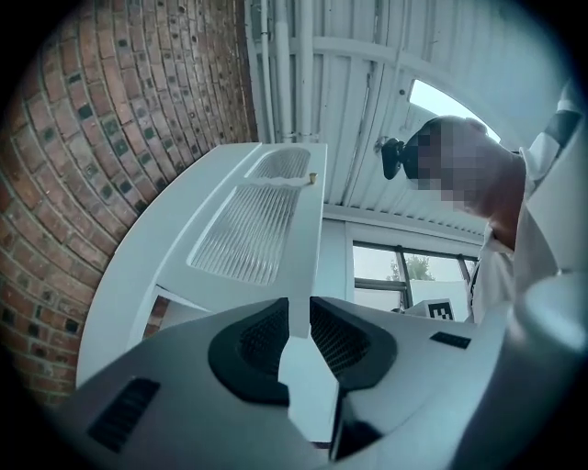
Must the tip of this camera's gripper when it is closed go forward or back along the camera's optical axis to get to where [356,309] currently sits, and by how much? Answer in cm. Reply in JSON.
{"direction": "back", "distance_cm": 3.8}

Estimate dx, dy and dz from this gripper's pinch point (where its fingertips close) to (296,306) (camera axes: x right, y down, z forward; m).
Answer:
(-0.005, 0.036, 0.043)

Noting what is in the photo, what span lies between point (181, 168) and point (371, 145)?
1677 millimetres

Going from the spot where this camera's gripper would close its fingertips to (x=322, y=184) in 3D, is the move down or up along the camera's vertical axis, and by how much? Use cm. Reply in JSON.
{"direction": "up", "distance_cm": 17.2}

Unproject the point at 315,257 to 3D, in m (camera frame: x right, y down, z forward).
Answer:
(0.032, 0.039, 0.202)

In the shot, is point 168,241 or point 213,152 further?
point 213,152

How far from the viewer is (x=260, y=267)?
18.9 cm

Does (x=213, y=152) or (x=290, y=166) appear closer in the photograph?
(x=290, y=166)

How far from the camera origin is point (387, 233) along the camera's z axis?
6.040 ft

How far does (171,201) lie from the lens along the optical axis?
0.335 meters

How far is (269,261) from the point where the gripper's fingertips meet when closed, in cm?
9.5

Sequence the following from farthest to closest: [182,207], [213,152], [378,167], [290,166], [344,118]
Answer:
1. [378,167]
2. [344,118]
3. [213,152]
4. [290,166]
5. [182,207]

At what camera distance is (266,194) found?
33.0cm

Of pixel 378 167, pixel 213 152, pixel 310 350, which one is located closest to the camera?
pixel 213 152

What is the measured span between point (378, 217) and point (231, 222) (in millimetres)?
2092

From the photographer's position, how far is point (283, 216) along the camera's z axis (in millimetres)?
276

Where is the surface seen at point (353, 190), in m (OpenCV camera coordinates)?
(0.803, -0.548, 1.762)

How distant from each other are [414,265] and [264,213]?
2620mm

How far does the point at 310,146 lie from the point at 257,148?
0.227 m

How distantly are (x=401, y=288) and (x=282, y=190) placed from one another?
2.161 metres

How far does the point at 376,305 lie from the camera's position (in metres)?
1.566

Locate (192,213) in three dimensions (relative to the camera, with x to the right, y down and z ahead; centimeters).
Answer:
(-24.6, -4.2, 29.4)

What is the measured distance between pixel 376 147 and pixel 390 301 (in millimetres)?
1894

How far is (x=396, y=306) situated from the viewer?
59.84 inches

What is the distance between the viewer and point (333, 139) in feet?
4.329

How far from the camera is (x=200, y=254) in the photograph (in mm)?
213

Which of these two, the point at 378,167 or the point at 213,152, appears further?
the point at 378,167
